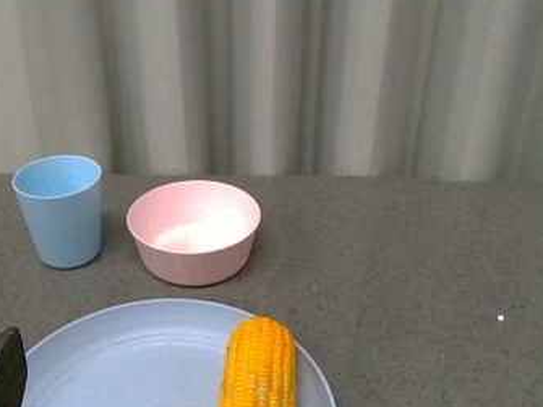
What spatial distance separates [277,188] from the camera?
0.737m

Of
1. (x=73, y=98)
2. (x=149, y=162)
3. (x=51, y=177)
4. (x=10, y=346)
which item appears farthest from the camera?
(x=149, y=162)

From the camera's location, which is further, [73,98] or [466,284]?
[73,98]

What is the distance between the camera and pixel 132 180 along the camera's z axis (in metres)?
0.741

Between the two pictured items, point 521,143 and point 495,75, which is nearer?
point 495,75

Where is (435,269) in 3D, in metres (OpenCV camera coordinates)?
(0.149, 0.061, 0.602)

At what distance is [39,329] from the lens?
1.683 feet

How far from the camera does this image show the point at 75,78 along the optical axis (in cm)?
68.2

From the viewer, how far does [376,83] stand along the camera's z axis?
0.698m

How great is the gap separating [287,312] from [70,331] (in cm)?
17.7

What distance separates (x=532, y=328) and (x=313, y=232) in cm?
21.9

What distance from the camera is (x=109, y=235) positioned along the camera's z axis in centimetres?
63.6

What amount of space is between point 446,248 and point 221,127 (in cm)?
28.9

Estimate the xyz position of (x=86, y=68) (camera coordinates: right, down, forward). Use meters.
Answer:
(-0.200, -0.145, 0.684)

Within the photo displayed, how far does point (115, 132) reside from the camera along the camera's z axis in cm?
74.4

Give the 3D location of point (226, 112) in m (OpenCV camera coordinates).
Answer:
(-0.053, -0.105, 0.746)

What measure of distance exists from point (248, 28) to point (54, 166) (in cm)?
24.8

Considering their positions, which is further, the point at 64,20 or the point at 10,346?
the point at 64,20

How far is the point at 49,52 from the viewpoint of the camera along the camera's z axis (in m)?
0.655

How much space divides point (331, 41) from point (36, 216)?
359 mm

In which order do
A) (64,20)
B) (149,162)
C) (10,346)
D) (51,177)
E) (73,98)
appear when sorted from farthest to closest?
(149,162) > (73,98) > (64,20) > (51,177) > (10,346)

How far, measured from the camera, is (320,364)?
19.27 inches
